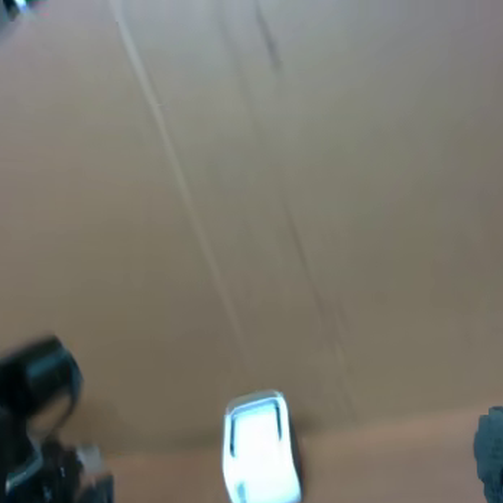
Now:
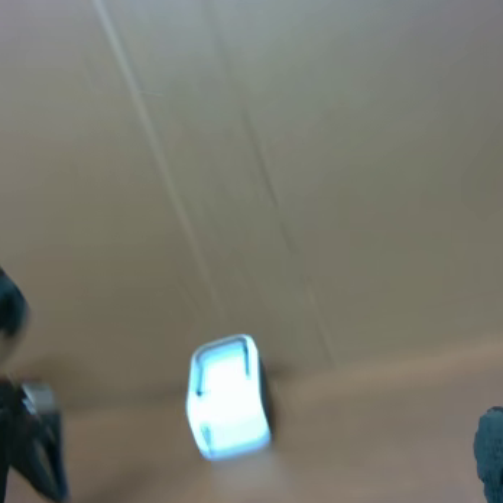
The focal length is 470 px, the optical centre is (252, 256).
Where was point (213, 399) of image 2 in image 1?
[247, 458]
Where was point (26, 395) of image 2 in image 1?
[80, 460]
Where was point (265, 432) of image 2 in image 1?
[296, 493]
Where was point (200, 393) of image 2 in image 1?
[234, 450]
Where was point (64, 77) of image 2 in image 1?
[107, 143]
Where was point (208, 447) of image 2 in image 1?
[242, 502]
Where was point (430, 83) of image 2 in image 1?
[453, 164]
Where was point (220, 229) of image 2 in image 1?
[252, 288]
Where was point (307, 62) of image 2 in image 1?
[338, 141]
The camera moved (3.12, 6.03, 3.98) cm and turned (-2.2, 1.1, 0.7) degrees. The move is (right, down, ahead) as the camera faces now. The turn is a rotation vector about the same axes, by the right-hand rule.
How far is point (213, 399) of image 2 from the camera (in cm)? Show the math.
In image 1: (247, 458)
Lens distortion: small
Corrected for the turn = (247, 458) rotated by (2.2, -1.1, -0.7) degrees = (240, 437)
Parallax in y = 437 - 399 = 38 px
Pixels from centre = 437 - 256 = 181 px
Depth = (focal length * move down - pixels from centre * move ahead) / parallax = (470 * 6.03 - 181 * 3.98) / 38 = (2834.1 - 720.38) / 38 = 2113.72 / 38 = 55.6 cm
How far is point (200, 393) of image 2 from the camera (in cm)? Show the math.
In image 1: (234, 450)
Lens distortion: small
Corrected for the turn = (234, 450) rotated by (2.2, -1.1, -0.7) degrees = (228, 430)
Parallax in y = 430 - 393 = 37 px
Pixels from centre = 430 - 256 = 174 px
Depth = (focal length * move down - pixels from centre * move ahead) / parallax = (470 * 6.03 - 174 * 3.98) / 37 = (2834.1 - 692.52) / 37 = 2141.58 / 37 = 57.9 cm
